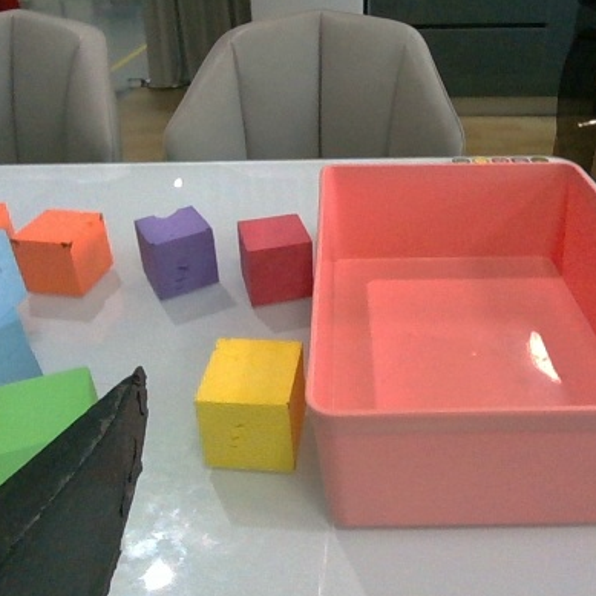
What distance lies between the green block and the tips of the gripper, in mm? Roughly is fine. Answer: 325 mm
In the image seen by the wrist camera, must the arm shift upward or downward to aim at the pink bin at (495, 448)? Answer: Down
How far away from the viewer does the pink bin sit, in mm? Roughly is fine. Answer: 322 mm
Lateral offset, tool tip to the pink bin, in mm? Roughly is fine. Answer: Right: 81 mm
